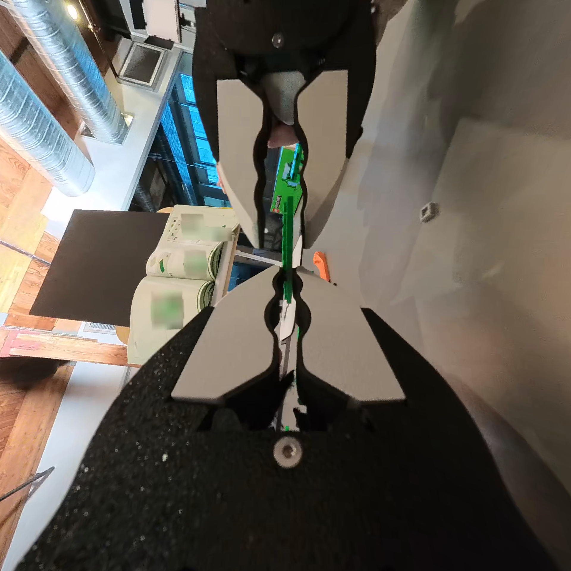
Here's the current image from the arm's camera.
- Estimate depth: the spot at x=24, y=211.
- About 99.4 inches.
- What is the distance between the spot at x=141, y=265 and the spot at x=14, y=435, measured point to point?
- About 167.6 inches.
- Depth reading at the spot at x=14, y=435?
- About 115.6 inches.
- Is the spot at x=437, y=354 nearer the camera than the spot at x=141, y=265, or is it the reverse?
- The spot at x=437, y=354.
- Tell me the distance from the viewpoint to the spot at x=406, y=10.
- About 8.3 inches.
